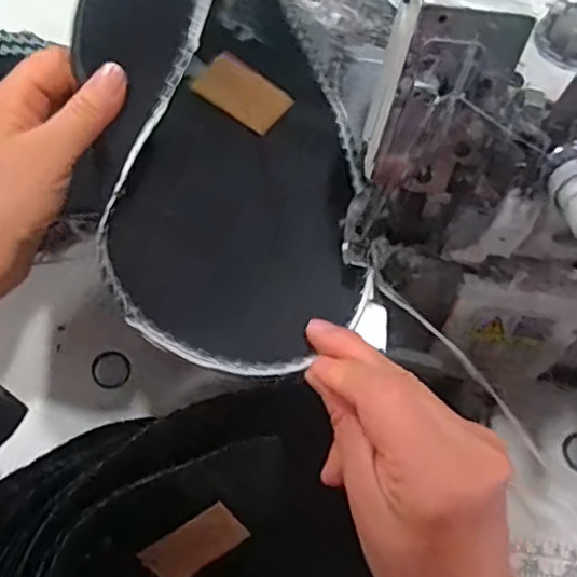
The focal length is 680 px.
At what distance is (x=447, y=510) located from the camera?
27.8 cm

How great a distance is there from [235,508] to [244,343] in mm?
93

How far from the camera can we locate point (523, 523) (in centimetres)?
44.2

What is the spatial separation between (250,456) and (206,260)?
107 millimetres

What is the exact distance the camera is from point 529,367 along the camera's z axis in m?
0.423

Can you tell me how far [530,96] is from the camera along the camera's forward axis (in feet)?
0.962

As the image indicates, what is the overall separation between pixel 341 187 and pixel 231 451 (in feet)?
0.506

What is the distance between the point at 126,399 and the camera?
43.4 centimetres

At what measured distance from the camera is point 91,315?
450mm

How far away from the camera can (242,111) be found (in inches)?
15.31

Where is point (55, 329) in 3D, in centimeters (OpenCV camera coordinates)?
(-15.8, 2.7, 44.2)

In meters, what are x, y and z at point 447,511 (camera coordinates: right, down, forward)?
(0.060, 0.087, 0.278)

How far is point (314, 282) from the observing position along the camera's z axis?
1.172 feet

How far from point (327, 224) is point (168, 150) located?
0.097m

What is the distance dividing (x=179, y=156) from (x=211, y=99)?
1.65 inches

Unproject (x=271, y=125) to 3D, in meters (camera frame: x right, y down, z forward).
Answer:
(-0.012, -0.094, 0.389)

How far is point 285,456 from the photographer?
37.3 cm
